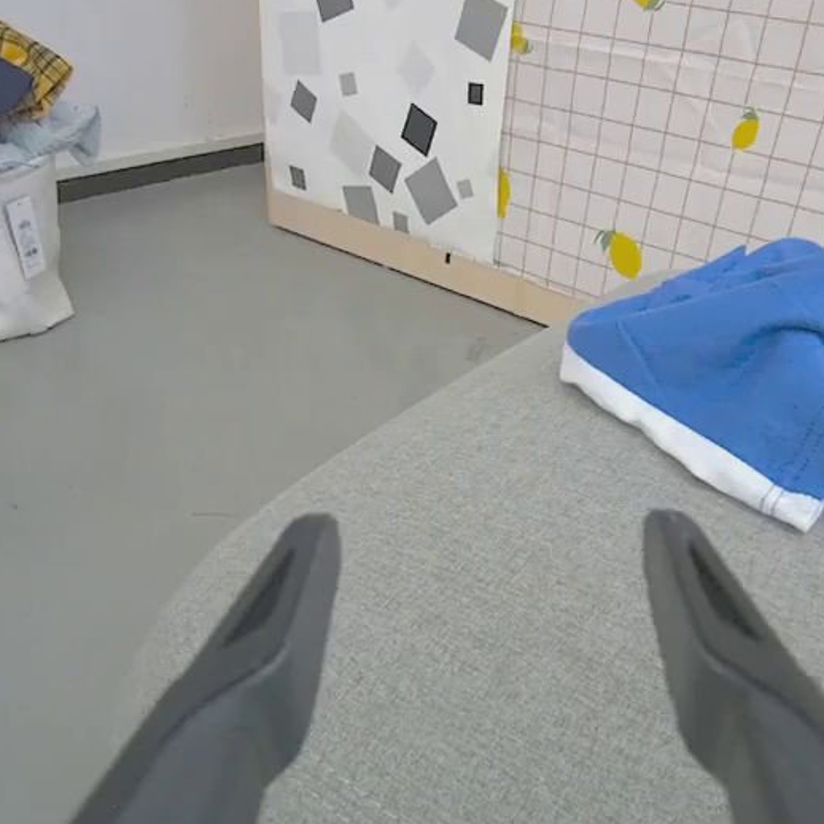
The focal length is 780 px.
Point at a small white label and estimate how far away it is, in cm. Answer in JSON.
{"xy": [21, 213], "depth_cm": 108.8}
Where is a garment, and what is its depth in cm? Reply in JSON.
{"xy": [799, 357], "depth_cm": 31.5}
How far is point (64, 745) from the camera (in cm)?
65.1
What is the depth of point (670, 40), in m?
0.968
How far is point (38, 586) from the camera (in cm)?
79.1
